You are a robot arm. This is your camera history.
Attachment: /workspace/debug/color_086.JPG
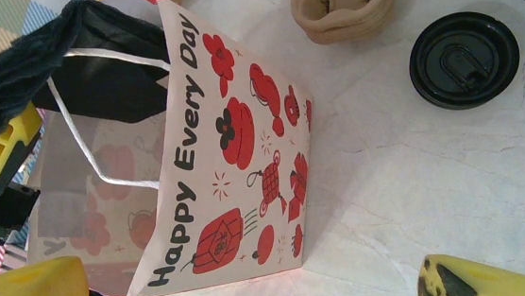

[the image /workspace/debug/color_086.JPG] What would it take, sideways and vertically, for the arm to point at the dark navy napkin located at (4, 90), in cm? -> left by 11.2 / up by 1.6
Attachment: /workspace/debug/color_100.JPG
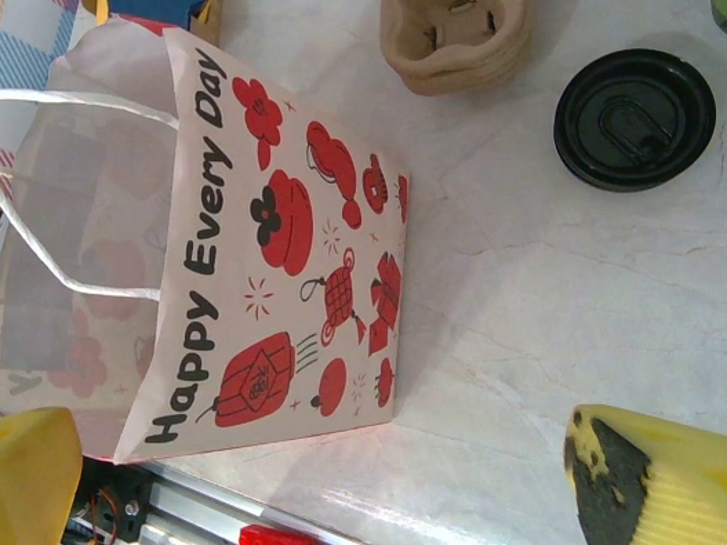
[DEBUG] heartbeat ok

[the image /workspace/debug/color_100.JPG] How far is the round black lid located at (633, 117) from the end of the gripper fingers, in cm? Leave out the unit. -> 36.0
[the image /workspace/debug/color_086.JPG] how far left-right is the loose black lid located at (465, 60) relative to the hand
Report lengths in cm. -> right by 21.2
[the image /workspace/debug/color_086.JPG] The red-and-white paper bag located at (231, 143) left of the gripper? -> yes
